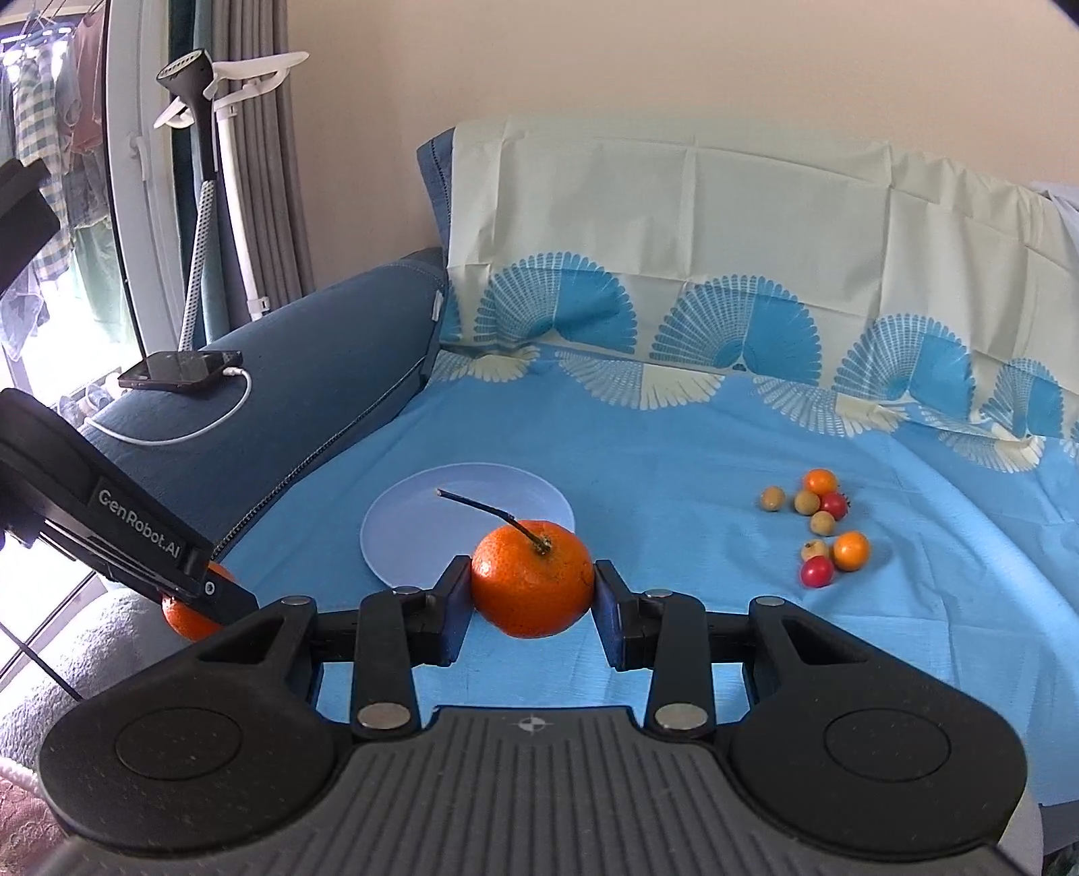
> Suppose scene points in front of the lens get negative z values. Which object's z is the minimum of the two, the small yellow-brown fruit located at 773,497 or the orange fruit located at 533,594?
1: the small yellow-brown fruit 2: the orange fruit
1
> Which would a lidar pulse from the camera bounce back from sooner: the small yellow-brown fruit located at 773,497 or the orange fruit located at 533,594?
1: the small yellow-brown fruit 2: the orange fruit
2
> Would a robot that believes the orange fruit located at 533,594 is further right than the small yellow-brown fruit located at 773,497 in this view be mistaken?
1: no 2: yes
2
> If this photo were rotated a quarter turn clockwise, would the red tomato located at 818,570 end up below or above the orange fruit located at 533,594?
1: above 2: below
2
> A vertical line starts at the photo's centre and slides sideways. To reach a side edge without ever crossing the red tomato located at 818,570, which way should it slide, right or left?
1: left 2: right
1
